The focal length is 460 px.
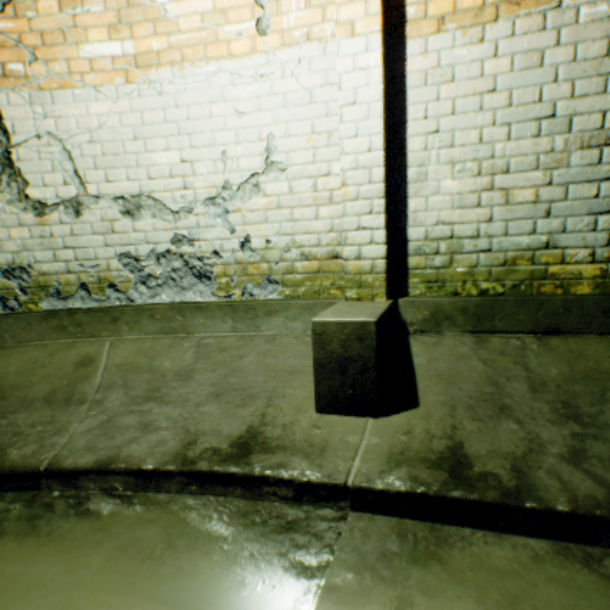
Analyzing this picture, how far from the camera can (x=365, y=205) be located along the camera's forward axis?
294cm

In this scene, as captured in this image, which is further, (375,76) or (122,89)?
(122,89)

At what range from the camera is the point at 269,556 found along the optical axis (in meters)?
1.62

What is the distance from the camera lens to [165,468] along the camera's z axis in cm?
207

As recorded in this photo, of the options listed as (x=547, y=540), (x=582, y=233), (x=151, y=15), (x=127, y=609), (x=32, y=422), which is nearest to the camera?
(x=127, y=609)

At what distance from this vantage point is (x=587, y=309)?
2772 millimetres

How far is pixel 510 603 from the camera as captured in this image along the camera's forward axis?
4.54 feet

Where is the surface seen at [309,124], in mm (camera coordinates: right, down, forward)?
(17, -1194, 3155)

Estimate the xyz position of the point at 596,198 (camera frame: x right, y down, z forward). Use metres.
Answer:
(1.66, -0.60, 2.78)

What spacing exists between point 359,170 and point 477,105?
78 centimetres

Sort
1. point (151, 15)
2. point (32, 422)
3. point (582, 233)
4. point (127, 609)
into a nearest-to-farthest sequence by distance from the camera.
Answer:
point (127, 609) → point (32, 422) → point (582, 233) → point (151, 15)

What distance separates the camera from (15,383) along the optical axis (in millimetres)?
2974

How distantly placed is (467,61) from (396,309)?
1.52m

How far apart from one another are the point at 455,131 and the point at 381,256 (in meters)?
0.87

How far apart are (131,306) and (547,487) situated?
2893 millimetres

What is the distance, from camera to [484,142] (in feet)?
9.52

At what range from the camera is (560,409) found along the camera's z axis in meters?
2.33

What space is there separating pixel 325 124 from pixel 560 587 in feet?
9.07

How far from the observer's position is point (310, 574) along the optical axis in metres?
1.52

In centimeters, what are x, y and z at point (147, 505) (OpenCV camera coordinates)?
(-71, 91, 197)

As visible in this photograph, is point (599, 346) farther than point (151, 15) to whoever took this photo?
No

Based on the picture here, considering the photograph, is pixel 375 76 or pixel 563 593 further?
pixel 375 76

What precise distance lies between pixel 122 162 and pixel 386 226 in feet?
6.45
